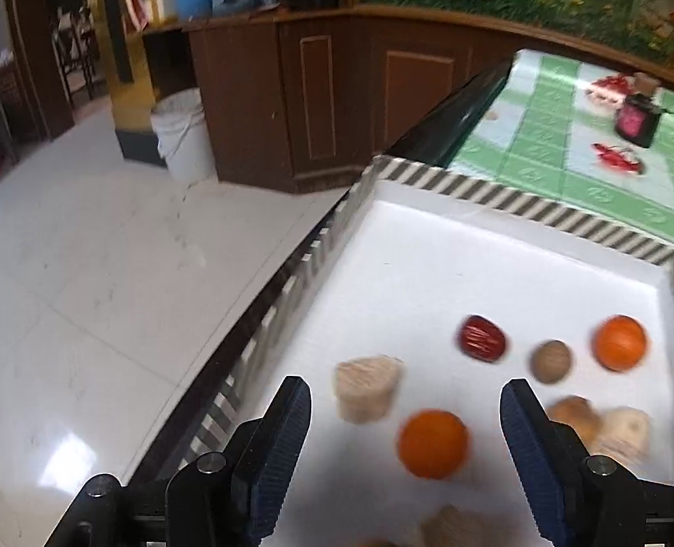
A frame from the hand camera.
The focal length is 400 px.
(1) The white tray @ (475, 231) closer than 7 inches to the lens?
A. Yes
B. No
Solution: B
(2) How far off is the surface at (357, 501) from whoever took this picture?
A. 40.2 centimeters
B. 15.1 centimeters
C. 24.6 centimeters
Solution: B
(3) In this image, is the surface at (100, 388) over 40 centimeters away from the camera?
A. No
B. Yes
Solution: B
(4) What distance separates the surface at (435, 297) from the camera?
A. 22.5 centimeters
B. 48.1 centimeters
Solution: A
